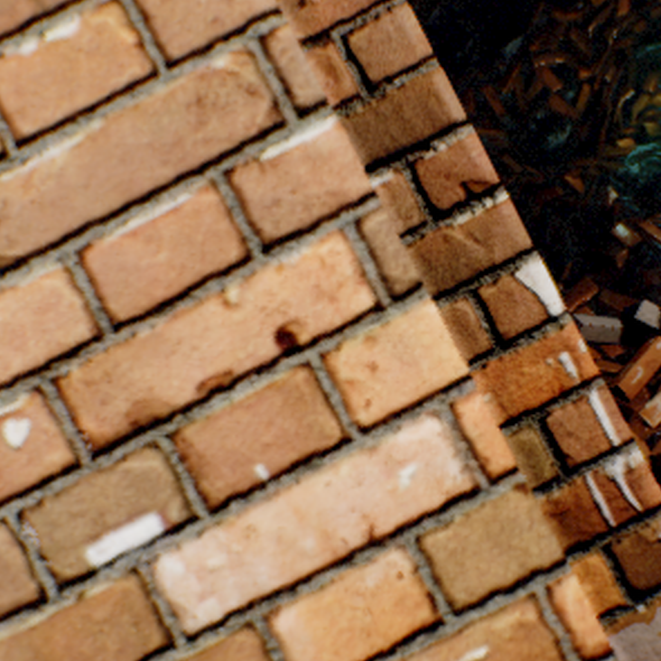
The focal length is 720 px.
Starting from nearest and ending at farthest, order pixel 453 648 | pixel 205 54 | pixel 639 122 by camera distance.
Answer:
1. pixel 453 648
2. pixel 205 54
3. pixel 639 122

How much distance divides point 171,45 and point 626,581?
0.81m

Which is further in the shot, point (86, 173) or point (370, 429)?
point (86, 173)

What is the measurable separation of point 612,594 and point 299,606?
0.47 meters

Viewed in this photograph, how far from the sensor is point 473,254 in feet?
3.03

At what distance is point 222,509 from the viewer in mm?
669

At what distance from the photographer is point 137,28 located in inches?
27.2

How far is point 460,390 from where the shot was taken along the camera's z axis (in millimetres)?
639

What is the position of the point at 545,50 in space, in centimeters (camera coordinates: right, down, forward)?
(182, -233, 588)

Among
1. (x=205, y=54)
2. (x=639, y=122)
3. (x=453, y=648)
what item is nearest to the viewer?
(x=453, y=648)

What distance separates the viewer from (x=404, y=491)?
644mm

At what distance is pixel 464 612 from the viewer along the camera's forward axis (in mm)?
633

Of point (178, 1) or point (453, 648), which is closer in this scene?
point (453, 648)

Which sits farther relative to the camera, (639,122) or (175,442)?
(639,122)

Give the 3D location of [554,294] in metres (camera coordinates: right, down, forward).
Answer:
(0.30, -0.05, 0.91)

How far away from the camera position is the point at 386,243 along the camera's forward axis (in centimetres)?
65

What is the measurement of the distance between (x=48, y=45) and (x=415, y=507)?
0.54 meters

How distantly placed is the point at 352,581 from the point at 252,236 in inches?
12.9

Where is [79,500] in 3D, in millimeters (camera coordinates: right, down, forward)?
(-223, 157, 689)

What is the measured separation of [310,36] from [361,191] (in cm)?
40

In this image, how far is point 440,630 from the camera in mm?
636

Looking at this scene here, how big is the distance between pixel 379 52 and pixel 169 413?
1.82 ft

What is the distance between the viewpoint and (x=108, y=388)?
2.26 ft
